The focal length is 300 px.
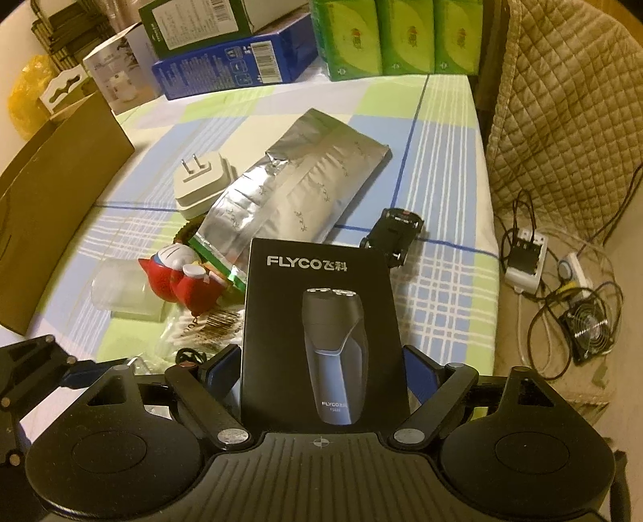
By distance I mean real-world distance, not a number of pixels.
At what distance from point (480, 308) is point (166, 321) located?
239 mm

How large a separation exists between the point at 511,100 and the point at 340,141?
0.386 m

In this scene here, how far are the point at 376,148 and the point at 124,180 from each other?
340 mm

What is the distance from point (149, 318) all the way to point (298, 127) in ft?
0.672

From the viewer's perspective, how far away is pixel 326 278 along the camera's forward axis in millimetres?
138

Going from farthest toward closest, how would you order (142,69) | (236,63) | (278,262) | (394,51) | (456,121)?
(142,69), (236,63), (394,51), (456,121), (278,262)

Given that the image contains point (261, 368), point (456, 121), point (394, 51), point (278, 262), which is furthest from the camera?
point (394, 51)

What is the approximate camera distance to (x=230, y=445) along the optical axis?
0.176 feet

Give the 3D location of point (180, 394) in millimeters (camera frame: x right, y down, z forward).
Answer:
(-39, 32, 72)

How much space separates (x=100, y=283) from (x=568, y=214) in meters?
0.828

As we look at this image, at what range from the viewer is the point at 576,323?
1.352 feet

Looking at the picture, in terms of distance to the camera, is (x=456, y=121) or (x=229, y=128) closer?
(x=456, y=121)

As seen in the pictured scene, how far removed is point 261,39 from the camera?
32.2cm

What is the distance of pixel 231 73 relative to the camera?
15.15 inches

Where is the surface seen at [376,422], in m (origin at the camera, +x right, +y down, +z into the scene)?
(0.021, 0.056, 0.105)

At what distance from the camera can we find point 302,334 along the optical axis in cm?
12.1

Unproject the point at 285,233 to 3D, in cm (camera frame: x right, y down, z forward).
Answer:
(-2.5, -3.1, 21.1)

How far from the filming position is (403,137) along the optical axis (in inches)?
11.15

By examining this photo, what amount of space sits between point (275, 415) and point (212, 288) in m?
0.113

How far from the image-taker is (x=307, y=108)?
1.115ft

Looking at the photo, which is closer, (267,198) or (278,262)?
(278,262)

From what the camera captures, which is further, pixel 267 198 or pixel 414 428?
pixel 267 198

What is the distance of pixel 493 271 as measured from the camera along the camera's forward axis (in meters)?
0.198
